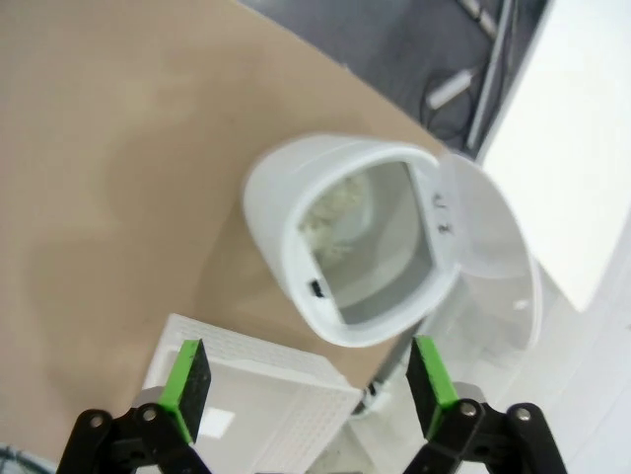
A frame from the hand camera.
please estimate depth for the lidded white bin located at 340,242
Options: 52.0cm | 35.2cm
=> 35.2cm
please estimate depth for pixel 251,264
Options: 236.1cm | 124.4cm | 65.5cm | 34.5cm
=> 34.5cm
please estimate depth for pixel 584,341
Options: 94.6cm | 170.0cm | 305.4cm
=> 94.6cm
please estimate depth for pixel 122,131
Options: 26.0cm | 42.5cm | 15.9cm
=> 26.0cm
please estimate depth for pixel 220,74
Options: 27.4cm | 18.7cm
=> 27.4cm
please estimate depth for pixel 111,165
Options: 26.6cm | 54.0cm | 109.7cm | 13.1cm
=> 26.6cm
